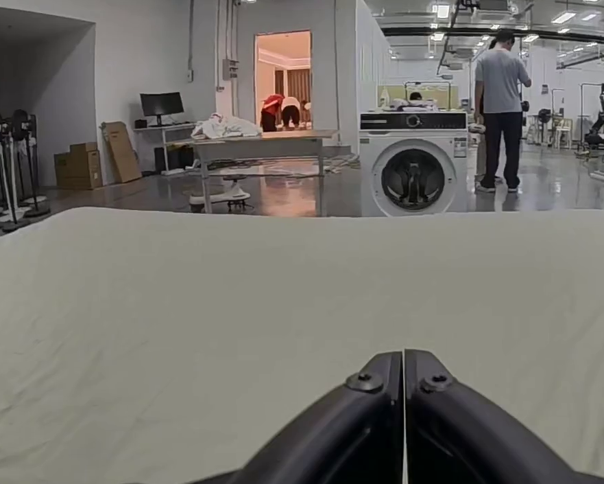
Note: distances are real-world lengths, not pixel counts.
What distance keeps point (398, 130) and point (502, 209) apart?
1.726 metres

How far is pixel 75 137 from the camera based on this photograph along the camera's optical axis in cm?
528.8

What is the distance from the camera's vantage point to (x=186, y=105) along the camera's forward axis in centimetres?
667.9

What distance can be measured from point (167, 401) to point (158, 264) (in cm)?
44.3

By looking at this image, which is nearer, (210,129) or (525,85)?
(210,129)

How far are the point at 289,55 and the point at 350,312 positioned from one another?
736.4 cm

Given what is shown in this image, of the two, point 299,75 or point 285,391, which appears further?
point 299,75

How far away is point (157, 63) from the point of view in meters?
6.020

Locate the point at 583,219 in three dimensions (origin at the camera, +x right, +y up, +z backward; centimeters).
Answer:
(71.1, 4.0, -81.4)

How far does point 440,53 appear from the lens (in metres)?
7.060

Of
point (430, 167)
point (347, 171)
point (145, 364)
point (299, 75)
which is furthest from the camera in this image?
point (299, 75)

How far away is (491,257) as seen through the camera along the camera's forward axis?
0.680m

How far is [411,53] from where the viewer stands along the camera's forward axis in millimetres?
7285

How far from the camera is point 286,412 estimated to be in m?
0.386

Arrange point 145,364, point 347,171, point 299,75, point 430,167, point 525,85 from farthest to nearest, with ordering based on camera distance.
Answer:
1. point 299,75
2. point 347,171
3. point 525,85
4. point 430,167
5. point 145,364

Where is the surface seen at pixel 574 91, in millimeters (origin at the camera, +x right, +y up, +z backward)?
(5448, 3025, -6129)

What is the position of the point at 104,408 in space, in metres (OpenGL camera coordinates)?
(-0.235, -0.191, -0.399)

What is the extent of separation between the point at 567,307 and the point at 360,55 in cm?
707.3

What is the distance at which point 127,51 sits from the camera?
536.5 centimetres

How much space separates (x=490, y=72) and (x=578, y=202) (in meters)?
1.527

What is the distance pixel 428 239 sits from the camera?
2.694 feet

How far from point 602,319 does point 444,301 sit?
0.236m

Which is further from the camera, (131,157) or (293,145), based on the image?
(131,157)
